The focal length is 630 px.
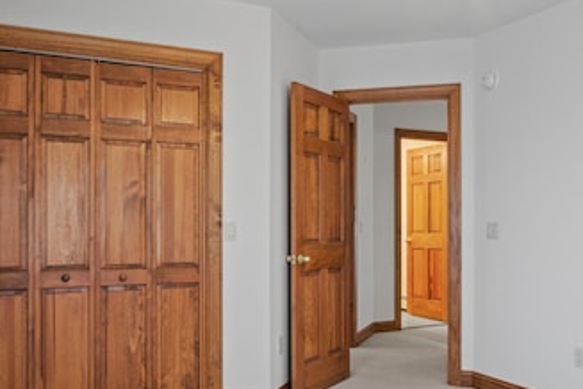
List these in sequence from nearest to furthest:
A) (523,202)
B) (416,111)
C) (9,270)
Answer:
(9,270)
(523,202)
(416,111)

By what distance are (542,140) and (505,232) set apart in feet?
2.20

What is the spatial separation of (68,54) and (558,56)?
288cm

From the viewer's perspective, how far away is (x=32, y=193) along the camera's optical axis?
345cm

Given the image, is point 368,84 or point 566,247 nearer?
point 566,247

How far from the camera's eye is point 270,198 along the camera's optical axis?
3965mm

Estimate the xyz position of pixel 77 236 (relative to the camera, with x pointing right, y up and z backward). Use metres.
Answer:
(-1.17, -0.24, -3.54)

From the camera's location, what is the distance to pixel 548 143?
3.90 meters

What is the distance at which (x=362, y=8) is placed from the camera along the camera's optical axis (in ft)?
12.9

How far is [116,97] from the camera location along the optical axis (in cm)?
368

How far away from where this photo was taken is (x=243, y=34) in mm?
3946

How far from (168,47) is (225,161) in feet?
2.39

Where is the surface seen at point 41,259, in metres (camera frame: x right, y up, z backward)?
(-1.34, -0.36, -3.45)

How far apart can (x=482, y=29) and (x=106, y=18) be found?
246 centimetres

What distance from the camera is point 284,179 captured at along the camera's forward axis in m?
4.16

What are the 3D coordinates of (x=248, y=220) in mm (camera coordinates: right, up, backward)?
(-258, -163, -3893)

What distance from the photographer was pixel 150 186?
3708 millimetres

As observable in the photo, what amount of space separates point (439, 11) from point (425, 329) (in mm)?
4042

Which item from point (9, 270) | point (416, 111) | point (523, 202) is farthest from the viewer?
point (416, 111)

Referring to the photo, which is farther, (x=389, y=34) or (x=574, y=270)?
(x=389, y=34)

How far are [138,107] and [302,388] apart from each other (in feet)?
6.63

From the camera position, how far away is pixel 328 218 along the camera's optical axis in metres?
4.47

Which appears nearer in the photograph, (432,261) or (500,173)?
(500,173)
